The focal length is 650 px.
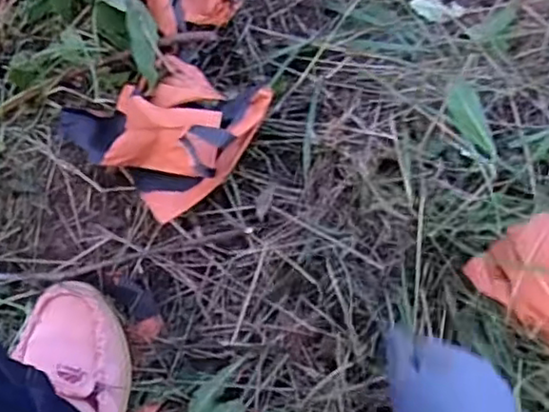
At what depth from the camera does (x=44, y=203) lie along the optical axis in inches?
23.79

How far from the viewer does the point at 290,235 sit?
600 millimetres

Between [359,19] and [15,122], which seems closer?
[15,122]

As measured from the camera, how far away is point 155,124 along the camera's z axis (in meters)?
0.584

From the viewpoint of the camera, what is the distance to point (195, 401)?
1.928ft

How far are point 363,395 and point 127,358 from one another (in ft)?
0.687

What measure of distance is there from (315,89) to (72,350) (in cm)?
33.1

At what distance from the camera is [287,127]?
640 mm

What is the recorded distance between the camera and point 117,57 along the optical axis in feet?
2.132

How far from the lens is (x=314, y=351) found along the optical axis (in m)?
0.610

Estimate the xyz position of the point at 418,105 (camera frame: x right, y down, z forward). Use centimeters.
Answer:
(12.9, -9.3, 62.7)

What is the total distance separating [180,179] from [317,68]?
0.583 ft

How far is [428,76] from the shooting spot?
0.644m

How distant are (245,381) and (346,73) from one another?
1.003ft

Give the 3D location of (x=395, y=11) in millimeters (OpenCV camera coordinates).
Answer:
(130, -213, 742)

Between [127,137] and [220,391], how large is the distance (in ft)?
0.805

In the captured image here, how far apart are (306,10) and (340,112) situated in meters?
0.178

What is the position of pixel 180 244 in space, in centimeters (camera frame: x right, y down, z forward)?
(-8.9, 3.6, 60.9)

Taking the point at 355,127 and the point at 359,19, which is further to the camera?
the point at 359,19

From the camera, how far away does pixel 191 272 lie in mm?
607
